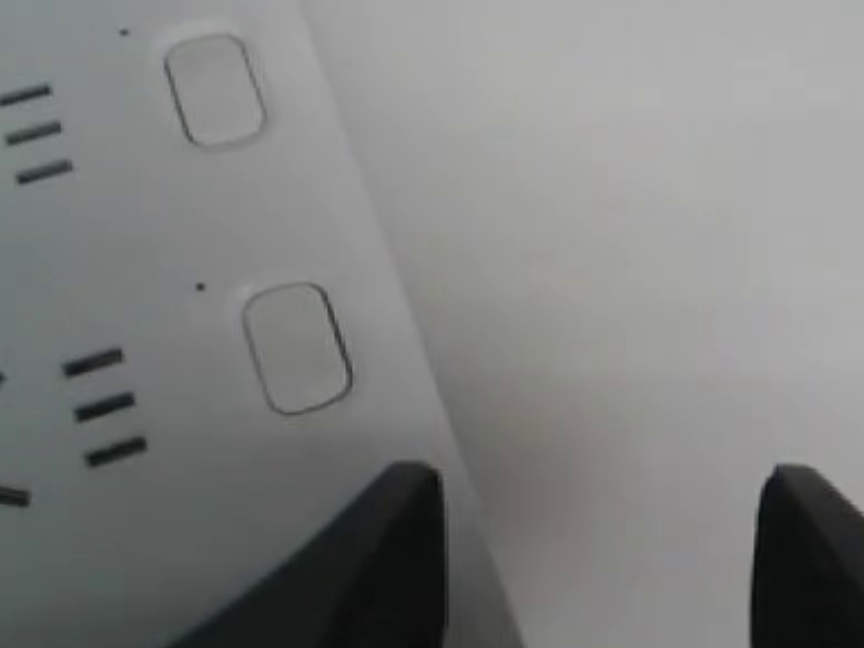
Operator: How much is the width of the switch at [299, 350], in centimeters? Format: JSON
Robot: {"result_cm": 1}
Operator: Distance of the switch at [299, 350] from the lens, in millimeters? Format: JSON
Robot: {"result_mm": 145}
